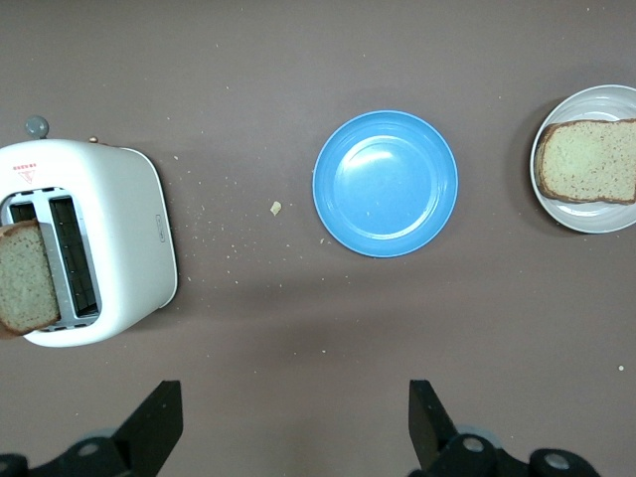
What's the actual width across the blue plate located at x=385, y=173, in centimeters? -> 19.8 centimeters
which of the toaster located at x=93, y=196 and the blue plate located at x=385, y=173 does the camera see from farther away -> the blue plate
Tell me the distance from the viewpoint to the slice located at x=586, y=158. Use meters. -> 0.523 meters
